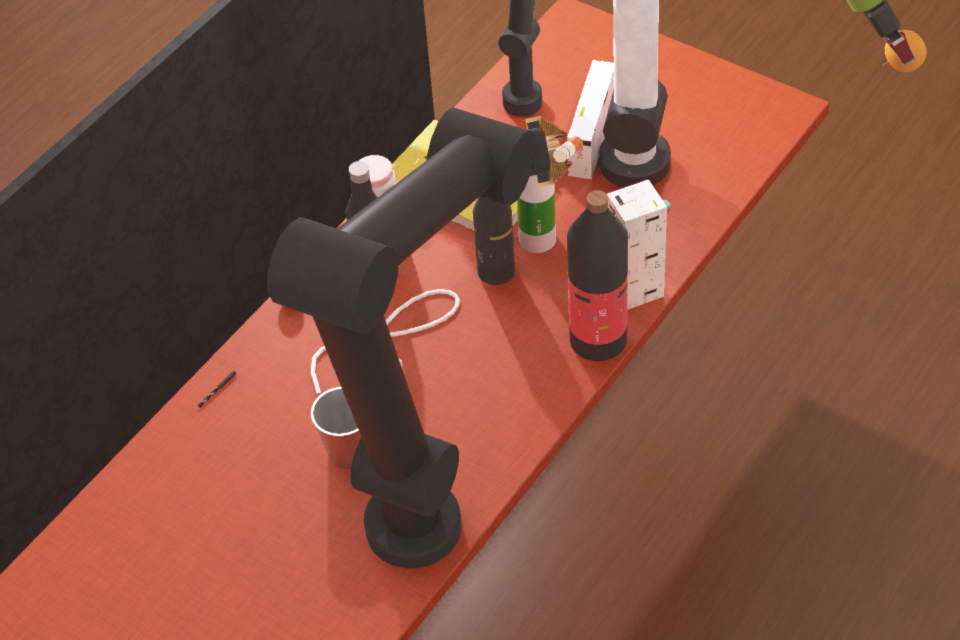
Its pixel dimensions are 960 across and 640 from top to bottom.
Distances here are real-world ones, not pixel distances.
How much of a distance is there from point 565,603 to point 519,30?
3.364ft

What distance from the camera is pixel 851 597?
335.3cm

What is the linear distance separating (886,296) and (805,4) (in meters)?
0.90

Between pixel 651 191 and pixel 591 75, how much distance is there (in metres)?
0.41

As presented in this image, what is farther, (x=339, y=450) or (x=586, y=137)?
(x=586, y=137)

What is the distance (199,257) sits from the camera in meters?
3.39

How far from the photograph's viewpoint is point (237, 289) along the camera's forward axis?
3.55 meters

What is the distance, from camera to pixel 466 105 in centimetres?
323.9

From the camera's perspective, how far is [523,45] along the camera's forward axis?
121.51 inches

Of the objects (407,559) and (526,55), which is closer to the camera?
(407,559)

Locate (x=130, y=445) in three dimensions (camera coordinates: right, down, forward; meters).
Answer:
(-0.519, 0.186, 2.807)

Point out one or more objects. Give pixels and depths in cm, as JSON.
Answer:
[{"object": "box", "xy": [591, 118], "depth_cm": 307.5}, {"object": "bottle", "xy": [493, 241], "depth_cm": 289.5}]

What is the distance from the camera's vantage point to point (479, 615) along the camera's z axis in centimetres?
336.9

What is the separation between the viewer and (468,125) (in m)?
2.49

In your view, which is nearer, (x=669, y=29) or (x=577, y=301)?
(x=577, y=301)

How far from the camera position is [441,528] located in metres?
2.64

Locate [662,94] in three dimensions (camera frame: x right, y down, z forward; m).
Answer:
(0.292, -0.361, 3.030)

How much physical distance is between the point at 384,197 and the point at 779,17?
2.30 meters
